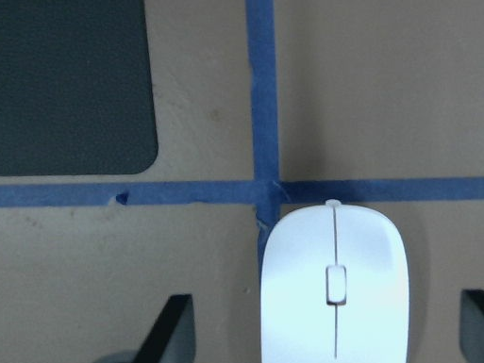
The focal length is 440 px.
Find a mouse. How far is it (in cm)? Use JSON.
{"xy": [334, 275], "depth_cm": 16.4}
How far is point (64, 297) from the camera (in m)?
0.19
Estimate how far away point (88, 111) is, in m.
0.17
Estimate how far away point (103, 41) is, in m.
0.16
